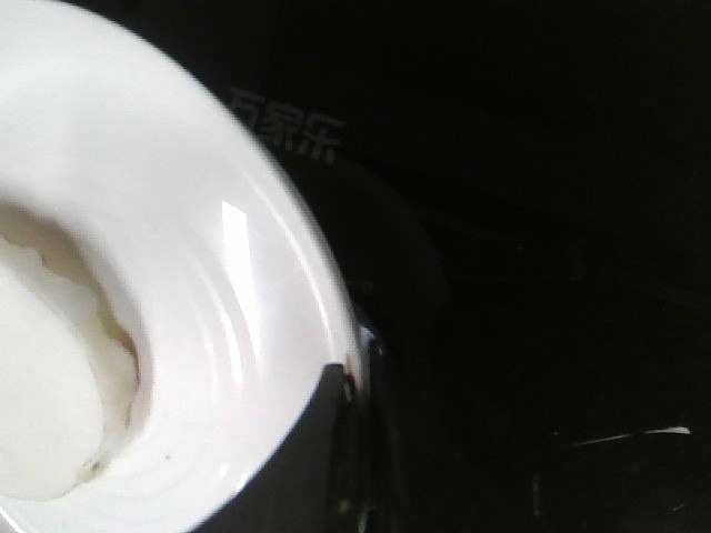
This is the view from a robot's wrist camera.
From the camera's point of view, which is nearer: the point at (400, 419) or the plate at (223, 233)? The point at (400, 419).
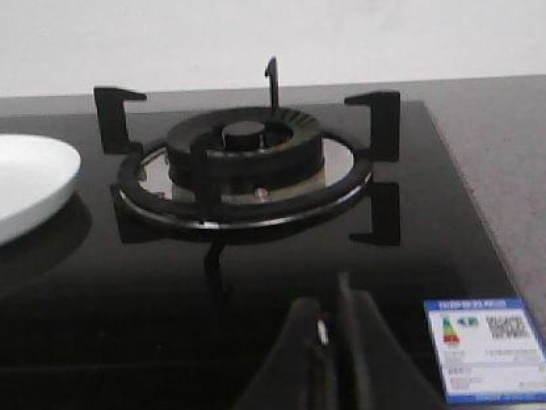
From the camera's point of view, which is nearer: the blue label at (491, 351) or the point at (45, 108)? The blue label at (491, 351).
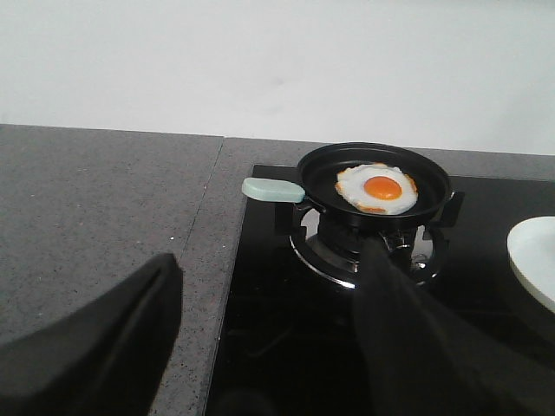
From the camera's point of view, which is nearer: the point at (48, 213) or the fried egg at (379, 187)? The fried egg at (379, 187).
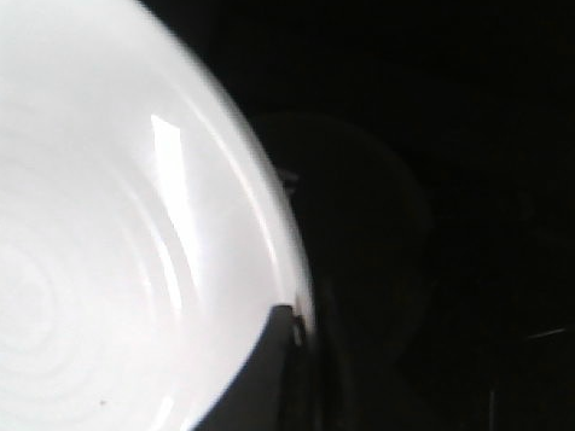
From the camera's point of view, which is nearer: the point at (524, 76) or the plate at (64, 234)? The plate at (64, 234).
